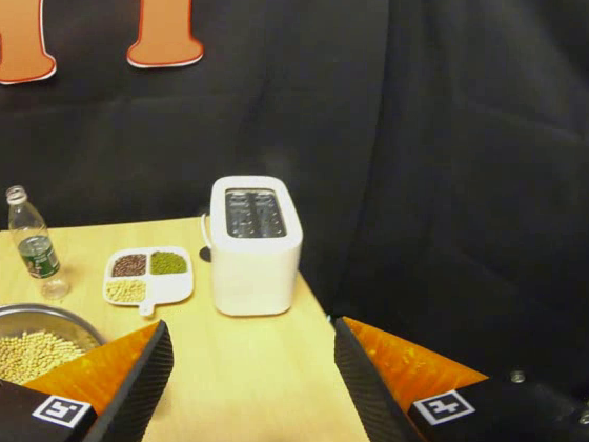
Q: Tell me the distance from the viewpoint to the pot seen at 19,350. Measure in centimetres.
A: Approximately 31.8 centimeters.
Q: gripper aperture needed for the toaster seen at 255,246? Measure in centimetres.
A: Approximately 11.7 centimeters.
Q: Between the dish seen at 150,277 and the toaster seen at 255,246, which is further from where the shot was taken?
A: The dish.
